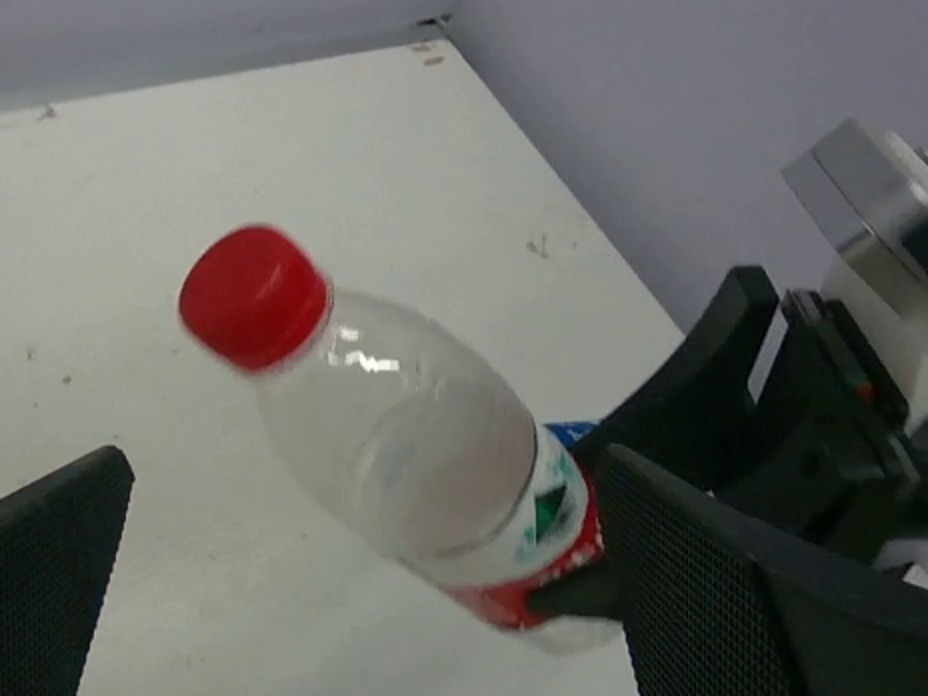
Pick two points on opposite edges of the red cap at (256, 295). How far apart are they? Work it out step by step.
Physical size ≈ 3.1 cm
Endpoints: (206, 346), (301, 251)
Apparent size = √((301 - 206)² + (346 - 251)²) = 134 px
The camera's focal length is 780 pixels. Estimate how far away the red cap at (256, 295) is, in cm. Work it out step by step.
Distance = focal length · physical size / apparent size = 780 · 3.1 / 134 = 18.0 cm
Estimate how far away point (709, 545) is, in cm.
10.0
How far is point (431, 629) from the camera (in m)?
0.500
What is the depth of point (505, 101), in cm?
86.5
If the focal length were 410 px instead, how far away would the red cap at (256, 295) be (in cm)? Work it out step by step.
Distance = focal length · physical size / apparent size = 410 · 3.1 / 134 = 9.5 cm
